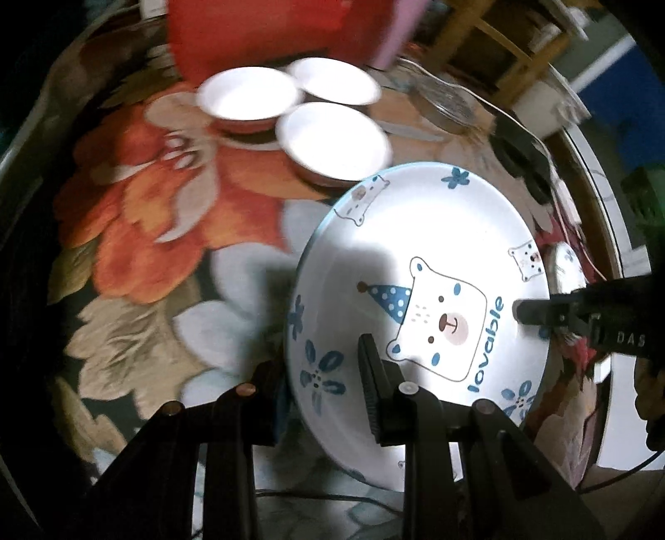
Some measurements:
How much more distant than the bear plate at column 420, row 291 is the floral tablecloth at column 146, row 233? Answer in inches. Tell me briefly. Around 2.1 inches, I think.
What's the z-distance of the surface at column 194, row 127 from the camera? Answer in inches. Tell me briefly. The depth is 9.2 inches.
Which of the surface at column 262, row 89 and the surface at column 184, row 258 is at the greater distance from the camera? Tell me briefly. My answer is the surface at column 262, row 89.
Which one's nearer, the surface at column 216, row 200 or the surface at column 341, row 244? Tell me briefly. Should be the surface at column 341, row 244.
From where this photo was taken, how far away is the surface at column 226, row 198? Answer in inches. Tell me briefly. Approximately 8.8 inches.
The surface at column 194, row 127 to the floral tablecloth at column 146, row 233, how far? Answer in inches. Tell me briefly. About 5.6 inches apart.
What's the camera depth reading for the surface at column 527, row 360? Answer in inches. Tell me briefly. It's roughly 5.3 inches from the lens.
